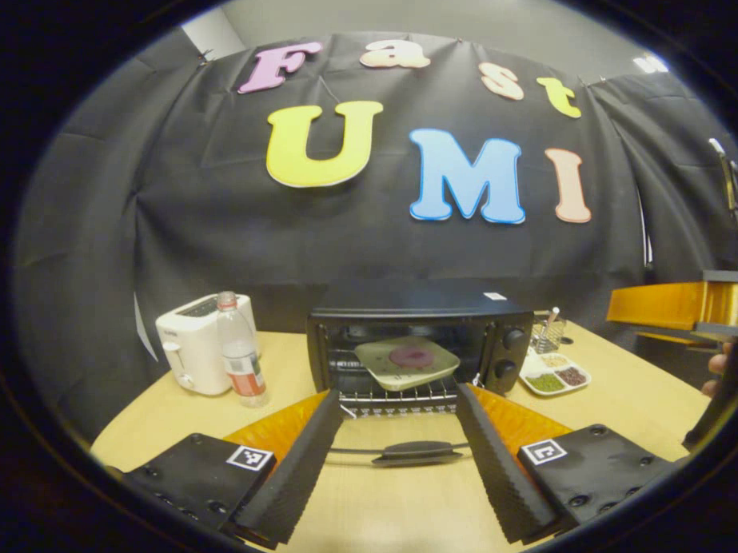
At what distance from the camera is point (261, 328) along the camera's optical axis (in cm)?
74.0

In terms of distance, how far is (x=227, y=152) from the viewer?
2.075ft

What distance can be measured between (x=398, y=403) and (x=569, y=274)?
76.4 centimetres

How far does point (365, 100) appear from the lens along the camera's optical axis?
627 millimetres

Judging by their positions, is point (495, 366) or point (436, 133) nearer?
point (495, 366)

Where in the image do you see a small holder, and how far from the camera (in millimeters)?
(548, 330), 501 millimeters

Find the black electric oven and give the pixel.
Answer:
[420, 336]

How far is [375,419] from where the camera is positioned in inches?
14.57

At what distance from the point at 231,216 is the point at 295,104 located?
46.3 cm

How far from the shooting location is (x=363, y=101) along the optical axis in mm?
627

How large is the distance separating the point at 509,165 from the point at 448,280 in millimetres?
495

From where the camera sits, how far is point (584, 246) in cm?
67.8

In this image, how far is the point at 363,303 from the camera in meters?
0.413

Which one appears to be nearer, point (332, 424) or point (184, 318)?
point (332, 424)

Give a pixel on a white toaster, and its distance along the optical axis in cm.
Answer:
(193,344), 36.6 cm

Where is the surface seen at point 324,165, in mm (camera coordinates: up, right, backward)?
(352, -131, -651)

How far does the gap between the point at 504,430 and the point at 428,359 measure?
0.339 metres

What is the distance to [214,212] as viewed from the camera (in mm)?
654

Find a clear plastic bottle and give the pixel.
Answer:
(239, 352)

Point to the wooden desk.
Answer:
(629, 401)

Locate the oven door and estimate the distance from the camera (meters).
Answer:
[405,432], 0.332 meters

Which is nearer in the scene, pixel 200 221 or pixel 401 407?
pixel 401 407

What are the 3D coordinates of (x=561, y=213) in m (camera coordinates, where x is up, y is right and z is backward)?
(0.250, 0.656, -0.671)
